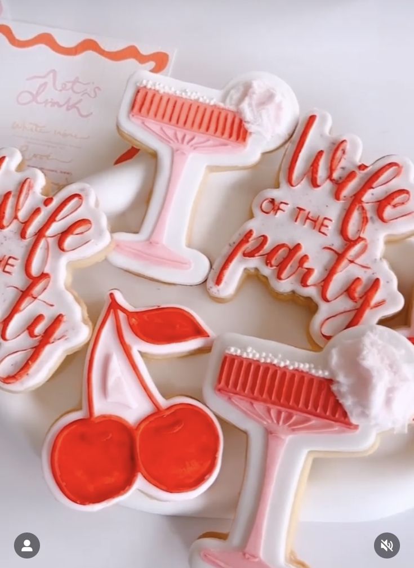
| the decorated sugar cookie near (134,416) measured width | 3.2 in. |
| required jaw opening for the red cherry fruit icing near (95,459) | 1.4 in. |
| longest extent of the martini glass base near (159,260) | 1.7 in. |
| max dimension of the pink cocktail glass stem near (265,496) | 2.0 in. |
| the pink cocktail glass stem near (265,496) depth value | 15.5 in. |
